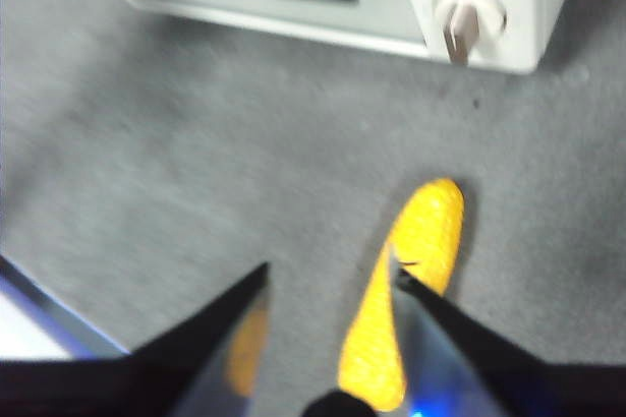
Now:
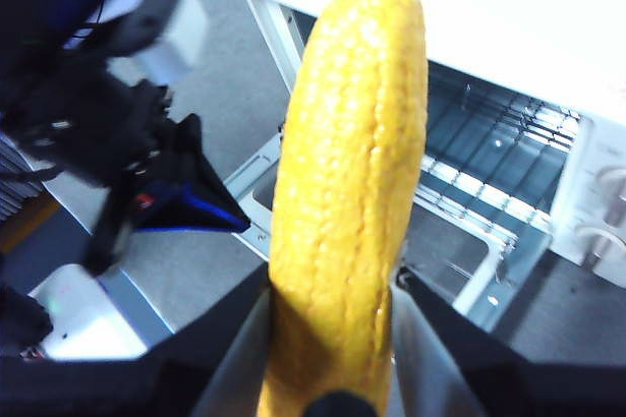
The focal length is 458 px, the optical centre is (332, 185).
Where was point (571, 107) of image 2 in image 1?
out of view
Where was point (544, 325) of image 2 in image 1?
[443, 156]
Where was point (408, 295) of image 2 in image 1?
on the gripper
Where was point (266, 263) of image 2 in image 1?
moved
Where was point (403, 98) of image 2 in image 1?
moved
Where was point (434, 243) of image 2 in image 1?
[303, 98]
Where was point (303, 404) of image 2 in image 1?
on the gripper
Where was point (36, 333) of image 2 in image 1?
out of view
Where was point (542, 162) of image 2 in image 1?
out of view
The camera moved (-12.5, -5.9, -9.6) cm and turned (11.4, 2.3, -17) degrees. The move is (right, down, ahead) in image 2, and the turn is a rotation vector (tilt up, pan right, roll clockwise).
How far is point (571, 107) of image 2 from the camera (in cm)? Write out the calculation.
Match in image 1: out of view, so can't triangulate
Depth: about 26.7 cm
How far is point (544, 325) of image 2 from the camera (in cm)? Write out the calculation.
Match in image 1: (443, 156)
Lens distortion: small
With the camera's turn undone = (443, 156) rotated by (-11.4, -2.3, 17) degrees = (415, 277)
Parallax in x = 415 - 544 = -129 px
Pixels from centre = 415 - 332 = 83 px
Depth = (focal length * move right - pixels from centre * move ahead) / parallax = (458 * (-12.5) - 83 * (-9.6)) / (-129) = (-5725 - (-796.8)) / (-129) = -4928.2 / (-129) = 38.2 cm
